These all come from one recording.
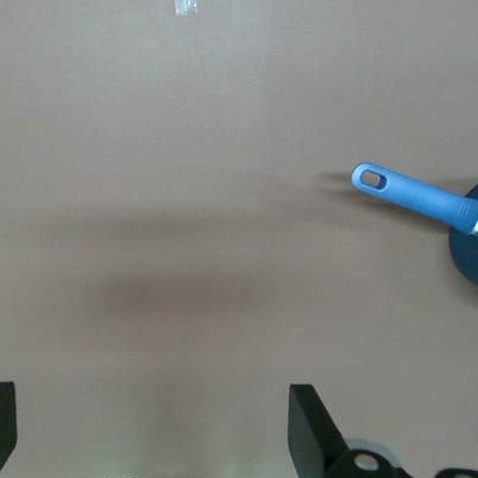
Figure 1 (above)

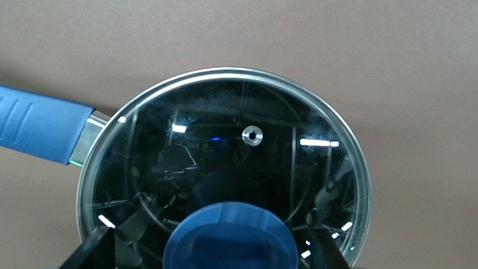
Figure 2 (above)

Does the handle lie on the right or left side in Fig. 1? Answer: Right
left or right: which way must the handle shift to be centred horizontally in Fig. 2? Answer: Right
